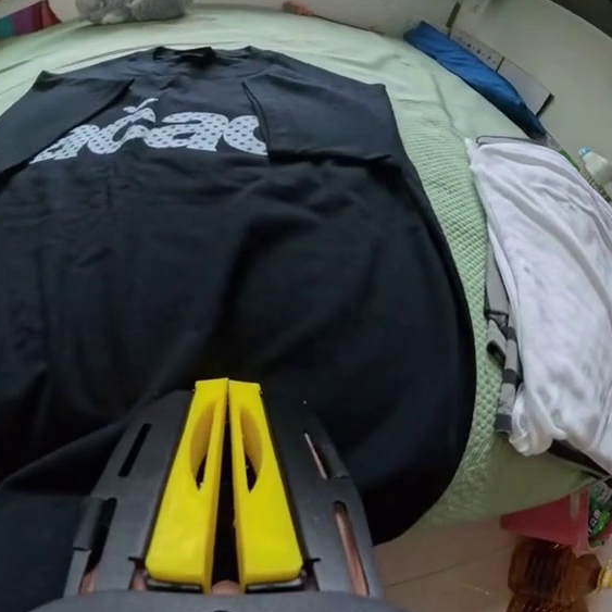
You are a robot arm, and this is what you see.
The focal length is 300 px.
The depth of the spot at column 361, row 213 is 22.5 cm.
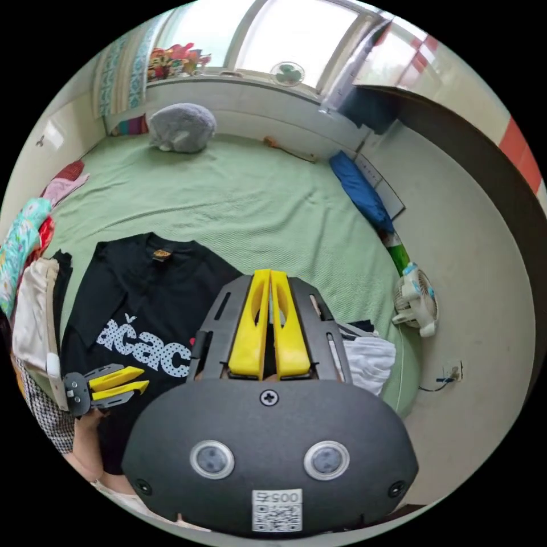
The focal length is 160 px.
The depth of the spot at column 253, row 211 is 51.2 cm.
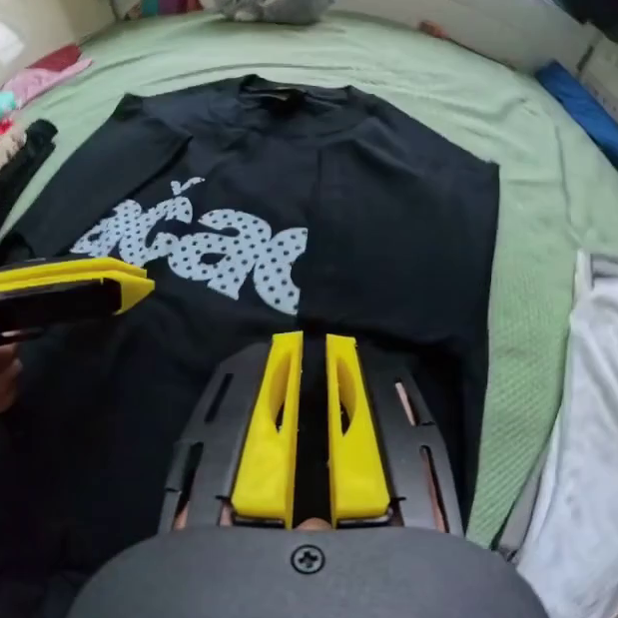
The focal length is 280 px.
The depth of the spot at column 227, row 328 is 17.5 cm.
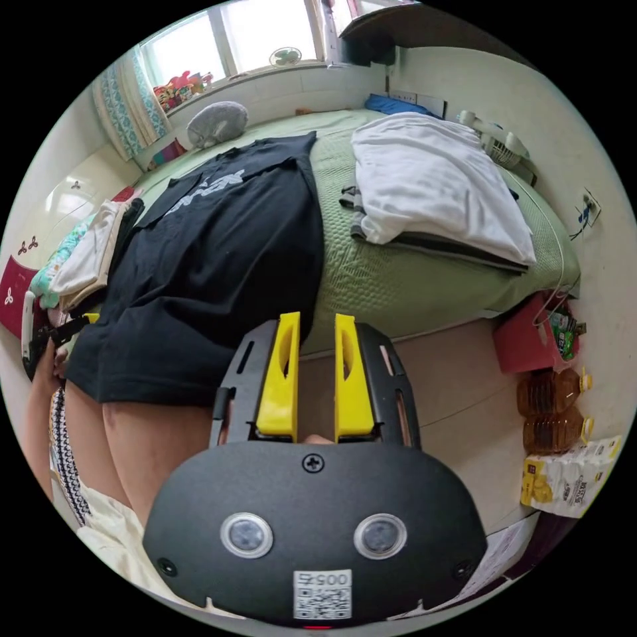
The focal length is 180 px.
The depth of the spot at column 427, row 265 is 17.8 cm.
